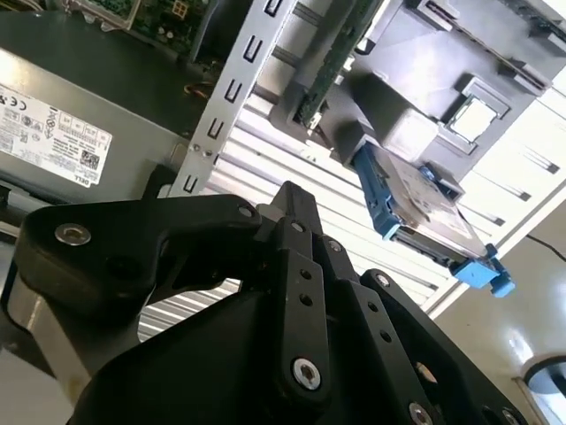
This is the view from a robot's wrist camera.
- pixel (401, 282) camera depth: 0.47 m.
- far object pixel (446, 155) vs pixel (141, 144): Pixel (446, 155).
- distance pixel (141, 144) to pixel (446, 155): 0.30 m.
